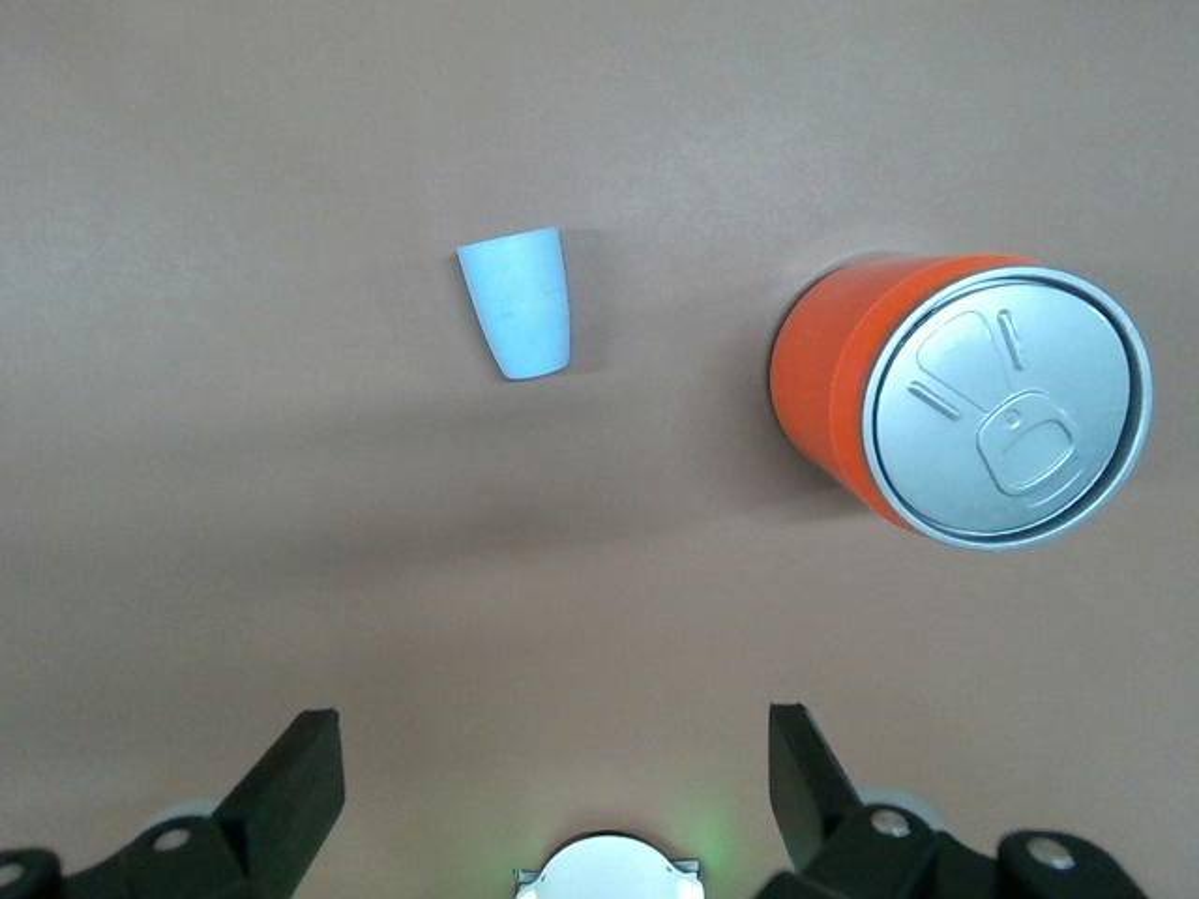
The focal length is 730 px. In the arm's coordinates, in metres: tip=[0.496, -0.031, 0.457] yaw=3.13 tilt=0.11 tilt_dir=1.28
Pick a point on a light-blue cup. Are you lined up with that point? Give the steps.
Light-blue cup: pixel (514, 272)
Going straight down, the gripper lands at: (603, 400)
Offset right in the image ≈ -0.062 m
Offset up in the image ≈ 0.105 m
Image right, in the arm's axes = (cos(yaw), sin(yaw)) = (cos(3.13), sin(3.13)) = (-1.000, 0.012)
Image up, in the arm's axes = (-sin(yaw), cos(yaw)) = (-0.012, -1.000)
Move = offset right × image right + offset up × image up = -0.062 × (-1.000, 0.012) + 0.105 × (-0.012, -1.000) = (0.061, -0.106) m
Target = tip + move = (0.496, -0.031) + (0.061, -0.106) = (0.557, -0.137) m
Distance to move = √(0.061² + (-0.106)²) = 0.122 m
Lined up (within 0.02 m)? 0.122 ≥ 0.02, so no
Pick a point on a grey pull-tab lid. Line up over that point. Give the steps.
Grey pull-tab lid: pixel (1008, 394)
Going straight down, the gripper lands at: (603, 400)
Offset right in the image ≈ 0.235 m
Offset up in the image ≈ 0.034 m
Image right, in the arm's axes = (cos(yaw), sin(yaw)) = (cos(3.13), sin(3.13)) = (-1.000, 0.012)
Image up, in the arm's axes = (-sin(yaw), cos(yaw)) = (-0.012, -1.000)
Move = offset right × image right + offset up × image up = 0.235 × (-1.000, 0.012) + 0.034 × (-0.012, -1.000) = (-0.235, -0.031) m
Target = tip + move = (0.496, -0.031) + (-0.235, -0.031) = (0.261, -0.062) m
Distance to move = √((-0.235)² + (-0.031)²) = 0.237 m
Lined up already (within 0.02 m)? 0.237 ≥ 0.02, so no
